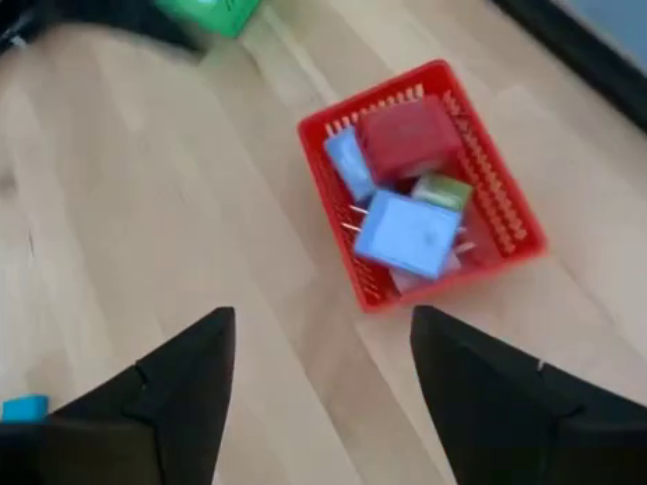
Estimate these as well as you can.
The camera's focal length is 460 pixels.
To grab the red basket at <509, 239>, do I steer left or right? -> Right.
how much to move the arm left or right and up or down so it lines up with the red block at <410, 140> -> 2.7 in to the right, then 0.8 in up.
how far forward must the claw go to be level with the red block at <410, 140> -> 7.9 in.
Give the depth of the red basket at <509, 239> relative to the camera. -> 11.7 in.
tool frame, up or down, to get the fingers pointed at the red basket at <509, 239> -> Down.
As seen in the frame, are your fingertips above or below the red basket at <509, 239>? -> Below.
